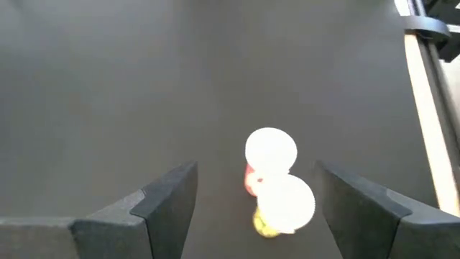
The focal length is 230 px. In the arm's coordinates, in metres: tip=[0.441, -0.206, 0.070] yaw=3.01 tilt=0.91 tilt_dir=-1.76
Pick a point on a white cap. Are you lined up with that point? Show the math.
White cap: pixel (284, 198)
Where the gripper would land if lowered vertically: (238, 211)
Gap right in the image ≈ 0.019 m
Gap up in the image ≈ -0.008 m (measured in the arm's xy plane; from this camera angle, the point appears above the landing spot)
Image right, in the arm's axes = (cos(yaw), sin(yaw)) = (cos(3.01), sin(3.01)) = (-0.991, 0.131)
Image up, in the arm's axes = (-sin(yaw), cos(yaw)) = (-0.131, -0.991)
Move = gap right × image right + gap up × image up = 0.019 × (-0.991, 0.131) + (-0.008) × (-0.131, -0.991) = (-0.018, 0.010) m
Goal = tip + move = (0.441, -0.206) + (-0.018, 0.010) = (0.423, -0.196) m
Length of the move = √((-0.018)² + 0.010²) = 0.021 m
Lined up (within 0.02 m)? 0.021 ≥ 0.02, so no
